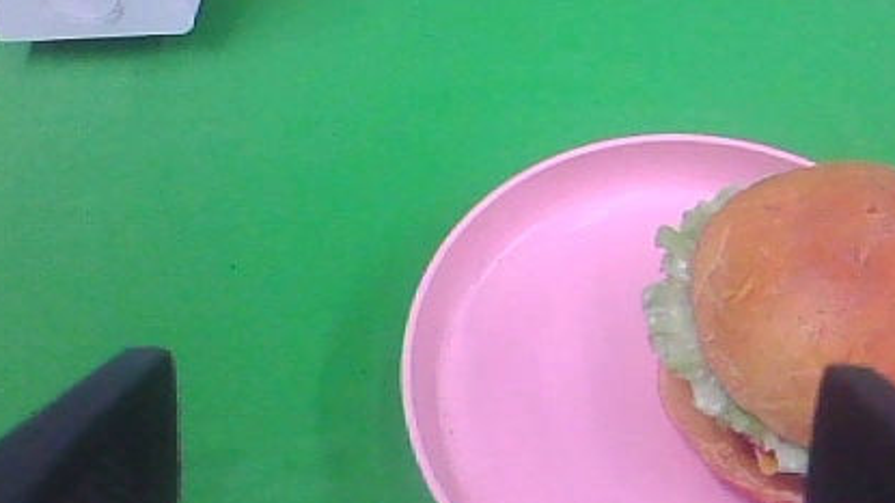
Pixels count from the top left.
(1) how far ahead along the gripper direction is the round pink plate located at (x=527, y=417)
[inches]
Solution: About 9.0 inches, forward only.
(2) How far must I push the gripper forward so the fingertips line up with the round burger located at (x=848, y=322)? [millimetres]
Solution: Estimated 169 millimetres.
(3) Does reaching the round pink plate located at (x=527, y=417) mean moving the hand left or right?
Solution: Right!
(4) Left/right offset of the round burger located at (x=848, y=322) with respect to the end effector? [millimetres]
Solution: Looks like 102 millimetres to the right.
